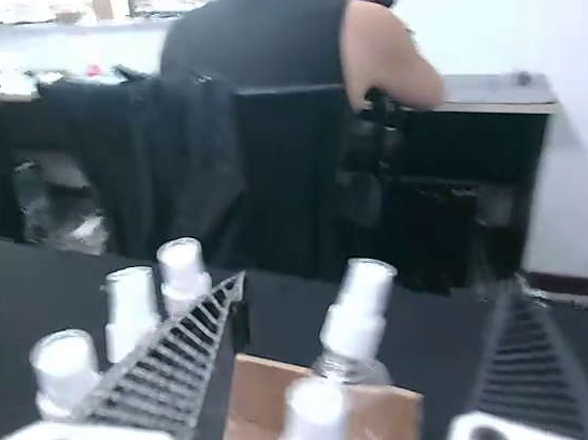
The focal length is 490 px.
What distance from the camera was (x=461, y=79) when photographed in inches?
50.45

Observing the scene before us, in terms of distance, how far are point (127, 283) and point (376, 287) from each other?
0.107 meters

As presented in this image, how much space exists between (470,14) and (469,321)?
111.2 cm

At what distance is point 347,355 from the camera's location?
0.198m

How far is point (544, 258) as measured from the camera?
142.7 cm

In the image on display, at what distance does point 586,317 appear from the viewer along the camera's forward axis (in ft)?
1.261

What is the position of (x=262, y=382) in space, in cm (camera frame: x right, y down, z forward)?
(-1.9, 9.9, 30.2)

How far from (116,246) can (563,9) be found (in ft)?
3.848

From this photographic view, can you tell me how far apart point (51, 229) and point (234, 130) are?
939 millimetres

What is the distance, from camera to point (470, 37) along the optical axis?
4.189 ft

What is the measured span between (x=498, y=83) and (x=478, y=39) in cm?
14.0

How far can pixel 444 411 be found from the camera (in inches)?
12.39

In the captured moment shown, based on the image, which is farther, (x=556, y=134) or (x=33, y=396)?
(x=556, y=134)

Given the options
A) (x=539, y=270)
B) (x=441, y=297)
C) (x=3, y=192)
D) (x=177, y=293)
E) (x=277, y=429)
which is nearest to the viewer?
(x=177, y=293)

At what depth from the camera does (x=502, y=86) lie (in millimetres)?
1192

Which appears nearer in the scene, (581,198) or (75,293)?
(75,293)

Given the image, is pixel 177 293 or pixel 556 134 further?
pixel 556 134

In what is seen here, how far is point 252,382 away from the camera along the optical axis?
0.304 m

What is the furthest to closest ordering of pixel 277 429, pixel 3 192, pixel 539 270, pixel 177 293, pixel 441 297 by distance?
pixel 539 270, pixel 3 192, pixel 441 297, pixel 277 429, pixel 177 293

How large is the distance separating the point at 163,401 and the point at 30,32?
2.022m

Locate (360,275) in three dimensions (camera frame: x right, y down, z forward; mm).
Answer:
(26, 22, 193)

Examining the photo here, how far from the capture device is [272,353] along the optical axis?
0.371 metres

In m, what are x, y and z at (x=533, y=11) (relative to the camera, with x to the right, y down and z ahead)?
(0.600, -0.523, 1.202)
